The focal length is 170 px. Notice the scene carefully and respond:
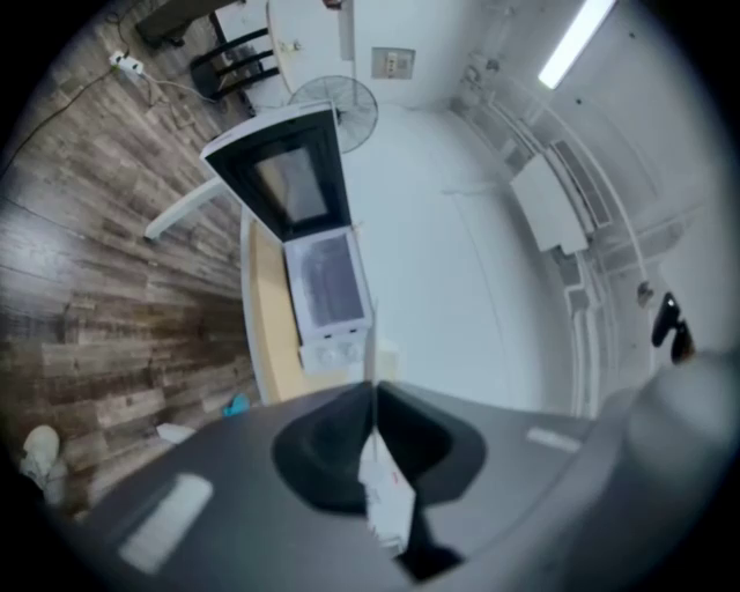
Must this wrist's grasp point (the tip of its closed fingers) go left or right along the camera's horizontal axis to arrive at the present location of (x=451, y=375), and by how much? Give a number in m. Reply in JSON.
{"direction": "right", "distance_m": 0.690}

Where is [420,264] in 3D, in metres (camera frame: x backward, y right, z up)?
(-1.474, 0.423, 0.270)

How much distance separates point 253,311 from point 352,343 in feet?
0.866

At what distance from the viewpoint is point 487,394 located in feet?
4.454

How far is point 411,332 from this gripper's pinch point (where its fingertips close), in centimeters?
135.3

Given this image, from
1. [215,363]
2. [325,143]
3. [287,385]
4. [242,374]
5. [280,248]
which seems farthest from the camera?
[242,374]

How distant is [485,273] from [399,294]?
88.0cm

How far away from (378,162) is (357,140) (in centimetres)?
40.0

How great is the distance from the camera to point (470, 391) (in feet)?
4.458

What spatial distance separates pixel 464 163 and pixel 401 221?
1.262 metres

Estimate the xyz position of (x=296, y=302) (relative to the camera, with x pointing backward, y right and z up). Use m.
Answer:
(-0.513, -0.232, -0.022)

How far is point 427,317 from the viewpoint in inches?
55.96

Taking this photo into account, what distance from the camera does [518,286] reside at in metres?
1.497

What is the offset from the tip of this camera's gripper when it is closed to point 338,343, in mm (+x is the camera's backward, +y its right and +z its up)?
(-367, -102, -85)

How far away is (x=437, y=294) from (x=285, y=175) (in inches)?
55.00

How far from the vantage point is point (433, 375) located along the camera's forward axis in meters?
1.366

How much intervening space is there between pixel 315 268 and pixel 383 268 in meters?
0.960

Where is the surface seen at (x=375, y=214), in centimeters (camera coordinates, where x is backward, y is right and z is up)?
(-151.3, 3.3, 74.2)

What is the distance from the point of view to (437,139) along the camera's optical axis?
67.48 inches

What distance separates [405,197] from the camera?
1.556m

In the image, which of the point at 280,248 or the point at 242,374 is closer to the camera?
the point at 280,248

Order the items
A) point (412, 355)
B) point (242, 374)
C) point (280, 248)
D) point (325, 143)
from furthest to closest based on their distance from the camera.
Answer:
point (412, 355), point (242, 374), point (280, 248), point (325, 143)

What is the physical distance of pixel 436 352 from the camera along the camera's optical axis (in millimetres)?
1390

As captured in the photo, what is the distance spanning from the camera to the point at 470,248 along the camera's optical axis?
152.0 cm

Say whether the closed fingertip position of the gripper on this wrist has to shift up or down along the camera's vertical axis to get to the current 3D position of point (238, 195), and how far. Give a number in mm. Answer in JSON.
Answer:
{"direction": "up", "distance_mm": 259}

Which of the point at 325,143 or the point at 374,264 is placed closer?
the point at 325,143

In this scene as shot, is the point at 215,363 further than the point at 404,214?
No
